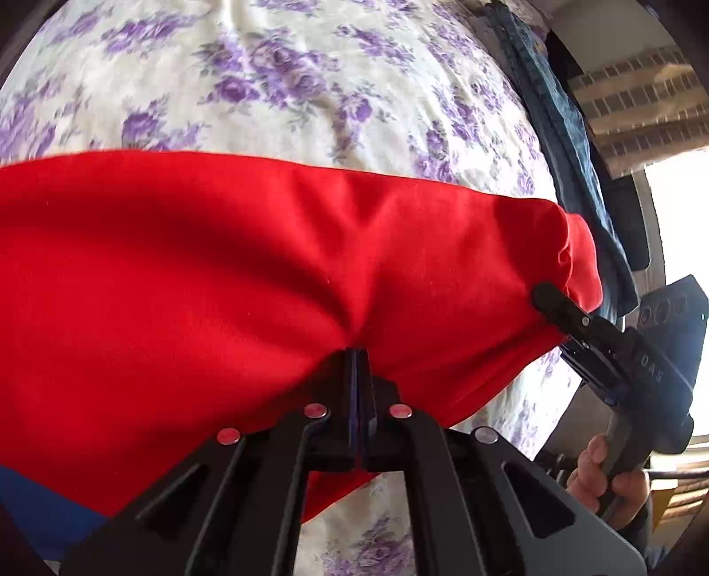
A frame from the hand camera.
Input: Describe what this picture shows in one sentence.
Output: A wide-angle view shows black gripper jaws at a piece of red fabric spread over a white cloth with a purple floral print, while a hand on the right holds another black gripper device at the fabric's edge.
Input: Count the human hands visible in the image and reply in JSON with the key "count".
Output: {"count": 1}
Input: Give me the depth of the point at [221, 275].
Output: 8.0 cm.
